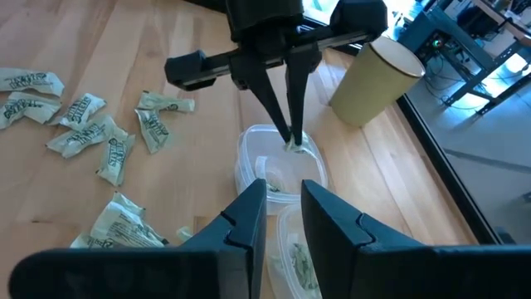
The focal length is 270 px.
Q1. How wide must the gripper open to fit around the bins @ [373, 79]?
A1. 8.5 cm.

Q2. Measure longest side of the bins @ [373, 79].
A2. 14.0 cm.

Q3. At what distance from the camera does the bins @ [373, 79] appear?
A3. 38.0 cm.

